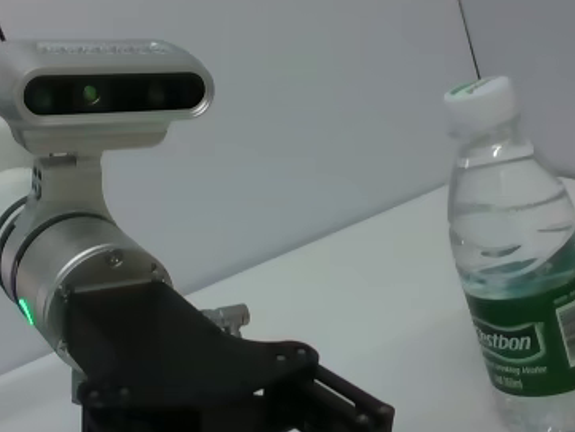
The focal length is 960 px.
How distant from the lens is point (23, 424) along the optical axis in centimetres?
71.3

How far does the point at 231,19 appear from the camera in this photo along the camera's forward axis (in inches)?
33.13

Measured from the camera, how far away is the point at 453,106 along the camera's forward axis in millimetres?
445

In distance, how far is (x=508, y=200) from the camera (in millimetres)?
448

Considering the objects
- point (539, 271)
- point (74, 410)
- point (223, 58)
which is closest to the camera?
point (539, 271)

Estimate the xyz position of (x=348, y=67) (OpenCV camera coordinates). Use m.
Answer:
(0.055, -0.135, 0.889)

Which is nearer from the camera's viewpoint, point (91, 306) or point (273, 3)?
point (91, 306)

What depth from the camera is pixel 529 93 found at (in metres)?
0.870

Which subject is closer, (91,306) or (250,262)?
(91,306)

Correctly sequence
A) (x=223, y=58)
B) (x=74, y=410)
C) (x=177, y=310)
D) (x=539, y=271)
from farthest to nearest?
1. (x=223, y=58)
2. (x=74, y=410)
3. (x=539, y=271)
4. (x=177, y=310)

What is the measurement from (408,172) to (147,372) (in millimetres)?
640

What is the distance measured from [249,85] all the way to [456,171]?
1.390 feet

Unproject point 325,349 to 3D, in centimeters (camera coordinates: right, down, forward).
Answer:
(2.7, 9.3, 67.4)

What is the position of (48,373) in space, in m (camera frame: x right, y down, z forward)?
(-0.201, 0.133, 0.799)

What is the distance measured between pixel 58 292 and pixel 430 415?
0.837ft

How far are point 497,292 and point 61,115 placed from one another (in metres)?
0.219

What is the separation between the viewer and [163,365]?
327 millimetres

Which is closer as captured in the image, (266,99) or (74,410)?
(74,410)

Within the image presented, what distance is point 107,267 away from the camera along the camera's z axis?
0.390 meters

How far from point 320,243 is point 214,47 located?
0.207 metres

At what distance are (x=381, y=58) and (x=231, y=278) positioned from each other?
0.244 m

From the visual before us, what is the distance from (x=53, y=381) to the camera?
77.7 cm

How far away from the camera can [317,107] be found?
0.888 metres
